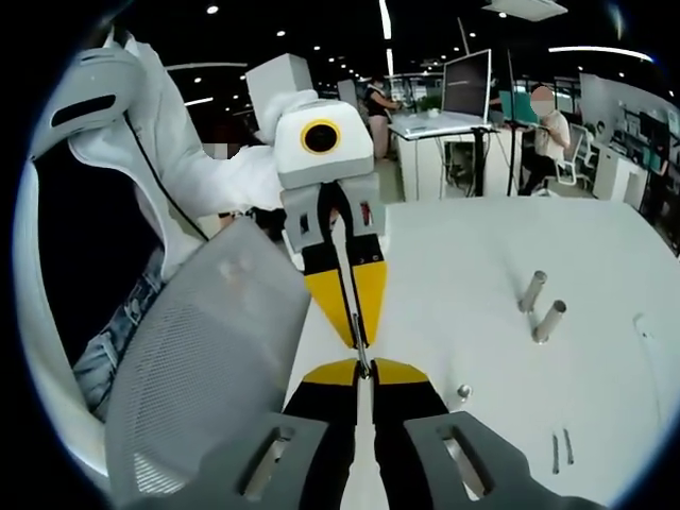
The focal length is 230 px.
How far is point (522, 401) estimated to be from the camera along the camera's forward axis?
0.158 metres

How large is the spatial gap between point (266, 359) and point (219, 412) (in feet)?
0.344

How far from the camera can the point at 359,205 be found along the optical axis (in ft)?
0.521

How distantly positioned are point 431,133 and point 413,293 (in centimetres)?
42.6

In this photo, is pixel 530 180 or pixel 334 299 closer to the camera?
pixel 334 299

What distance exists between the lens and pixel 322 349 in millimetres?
276

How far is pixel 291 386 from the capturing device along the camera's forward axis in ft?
0.784

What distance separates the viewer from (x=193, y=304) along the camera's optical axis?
217mm

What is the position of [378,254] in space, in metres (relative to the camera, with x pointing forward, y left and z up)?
(0.137, -0.016, 0.004)

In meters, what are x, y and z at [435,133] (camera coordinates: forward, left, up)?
(0.488, -0.210, 0.327)

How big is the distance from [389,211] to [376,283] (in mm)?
417

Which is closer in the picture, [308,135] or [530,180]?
[308,135]

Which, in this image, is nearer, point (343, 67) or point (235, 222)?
point (235, 222)

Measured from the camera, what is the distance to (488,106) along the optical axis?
0.417 meters

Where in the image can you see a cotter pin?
[362, 357]

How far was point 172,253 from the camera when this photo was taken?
0.201 metres

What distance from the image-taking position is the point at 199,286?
227 mm

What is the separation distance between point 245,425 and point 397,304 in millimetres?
268
